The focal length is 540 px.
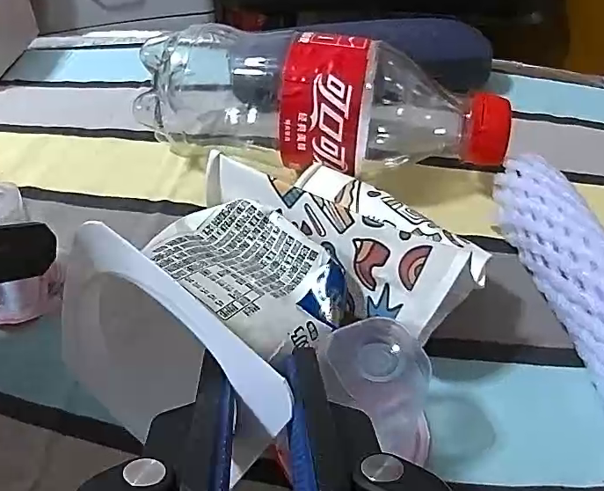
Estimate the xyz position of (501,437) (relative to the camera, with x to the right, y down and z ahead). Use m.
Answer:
(0.062, 0.059, 0.151)

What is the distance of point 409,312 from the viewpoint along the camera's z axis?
143 millimetres

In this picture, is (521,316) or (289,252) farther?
(521,316)

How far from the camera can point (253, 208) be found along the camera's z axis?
15.5 centimetres

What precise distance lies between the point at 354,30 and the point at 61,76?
189mm

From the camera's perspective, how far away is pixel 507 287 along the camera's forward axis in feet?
0.63

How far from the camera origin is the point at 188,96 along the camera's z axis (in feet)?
0.71

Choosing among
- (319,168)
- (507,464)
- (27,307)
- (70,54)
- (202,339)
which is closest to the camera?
(202,339)

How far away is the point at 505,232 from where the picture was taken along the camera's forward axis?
0.20 m

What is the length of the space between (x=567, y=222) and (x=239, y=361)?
129mm

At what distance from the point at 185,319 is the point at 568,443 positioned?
124 millimetres

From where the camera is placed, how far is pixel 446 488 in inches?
2.95

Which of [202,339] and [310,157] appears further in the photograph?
[310,157]

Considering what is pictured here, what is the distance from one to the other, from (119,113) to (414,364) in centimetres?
22.1

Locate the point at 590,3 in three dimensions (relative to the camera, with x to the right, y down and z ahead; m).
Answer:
(0.454, -0.363, 0.689)

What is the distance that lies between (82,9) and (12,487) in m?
0.98

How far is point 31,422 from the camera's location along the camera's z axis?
0.499 ft

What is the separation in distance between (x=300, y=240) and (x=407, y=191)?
9.7 centimetres

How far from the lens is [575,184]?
235 mm

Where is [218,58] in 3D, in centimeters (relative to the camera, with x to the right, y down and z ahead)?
(-3.4, -7.7, 21.2)

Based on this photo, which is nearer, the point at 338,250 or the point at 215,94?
the point at 338,250

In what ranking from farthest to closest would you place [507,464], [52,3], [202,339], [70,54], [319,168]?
[52,3]
[70,54]
[319,168]
[507,464]
[202,339]

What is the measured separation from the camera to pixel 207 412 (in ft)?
0.31
